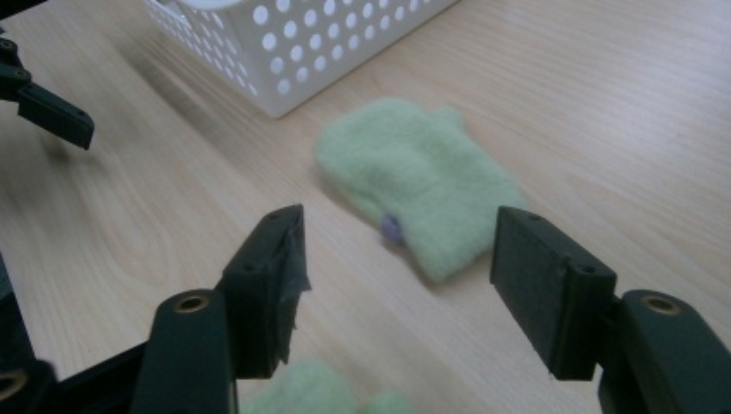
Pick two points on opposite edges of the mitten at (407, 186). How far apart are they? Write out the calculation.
Actual size: about 6.9 cm
Opposite edges: (374, 223), (463, 128)
Apparent size = sqrt((463 - 374)^2 + (223 - 128)^2) = 130 px
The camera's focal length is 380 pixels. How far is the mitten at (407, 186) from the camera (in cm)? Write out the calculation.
Depth = focal length * actual size / apparent size = 380 * 6.9 / 130 = 20.2 cm
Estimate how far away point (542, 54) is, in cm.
26.0
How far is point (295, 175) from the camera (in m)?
0.224
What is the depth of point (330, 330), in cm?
16.8
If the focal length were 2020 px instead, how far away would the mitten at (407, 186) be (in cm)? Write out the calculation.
Depth = focal length * actual size / apparent size = 2020 * 6.9 / 130 = 107.2 cm
